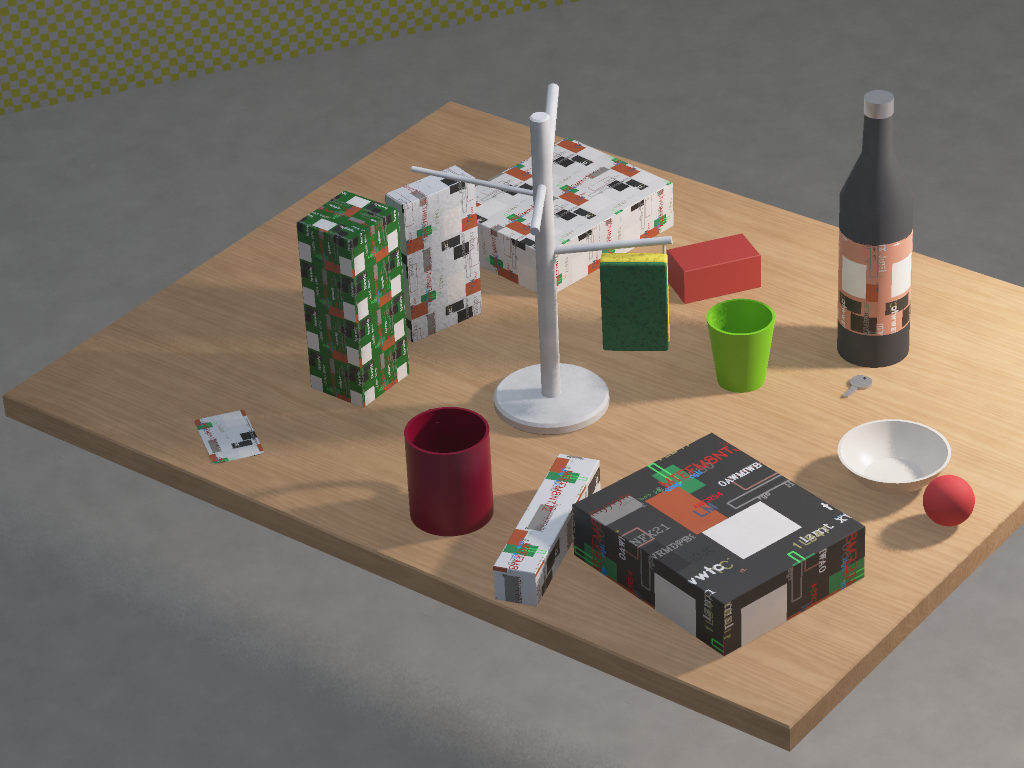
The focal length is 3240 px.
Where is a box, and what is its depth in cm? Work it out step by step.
Pixel: (544, 531)
Opposite edges: (523, 516), (571, 542)
Apparent size = √((571 − 523)² + (542 − 516)²) = 55 px
Physical size ≈ 5.4 cm
Depth = focal length × physical size ÷ apparent size = 3240 × 5.4 ÷ 55 = 318.1 cm
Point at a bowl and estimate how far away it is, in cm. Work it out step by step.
Pixel: (894, 455)
Opposite edges: (839, 456), (950, 456)
Apparent size = 950 − 839 = 111 px
Physical size ≈ 11.0 cm
Depth = focal length × physical size ÷ apparent size = 3240 × 11.0 ÷ 111 = 321.1 cm
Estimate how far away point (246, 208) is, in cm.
538.8
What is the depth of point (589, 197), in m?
3.612
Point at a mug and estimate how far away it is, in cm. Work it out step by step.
Pixel: (449, 471)
Opposite edges: (445, 407), (452, 535)
Apparent size = √((452 − 445)² + (535 − 407)²) = 128 px
Physical size ≈ 12.7 cm
Depth = focal length × physical size ÷ apparent size = 3240 × 12.7 ÷ 128 = 321.5 cm
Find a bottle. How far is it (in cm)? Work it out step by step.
Pixel: (875, 247)
Opposite edges: (839, 228), (912, 229)
Apparent size = √((912 − 839)² + (229 − 228)²) = 73 px
Physical size ≈ 7.5 cm
Depth = focal length × physical size ÷ apparent size = 3240 × 7.5 ÷ 73 = 332.9 cm
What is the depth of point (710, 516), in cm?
308.8
